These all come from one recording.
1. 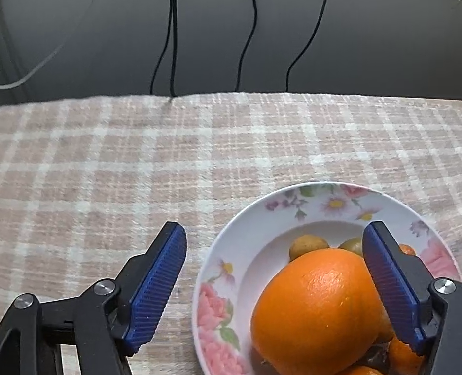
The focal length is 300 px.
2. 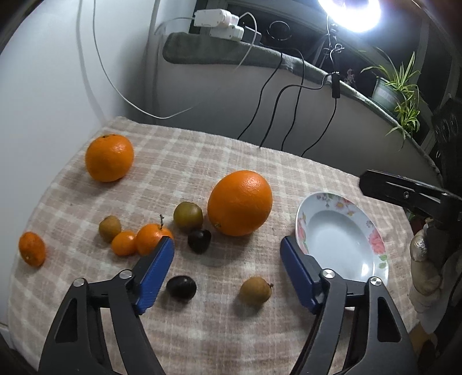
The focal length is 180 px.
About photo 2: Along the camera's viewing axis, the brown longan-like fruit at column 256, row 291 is 135 mm out.
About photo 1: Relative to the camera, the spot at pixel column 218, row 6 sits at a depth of 344 mm.
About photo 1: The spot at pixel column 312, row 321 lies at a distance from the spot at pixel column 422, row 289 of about 64 mm.
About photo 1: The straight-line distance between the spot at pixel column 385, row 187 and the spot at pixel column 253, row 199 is 121 mm.
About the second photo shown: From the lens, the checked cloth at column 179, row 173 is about 246 mm away.
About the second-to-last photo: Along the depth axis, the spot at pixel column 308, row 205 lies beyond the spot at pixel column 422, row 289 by 134 mm.
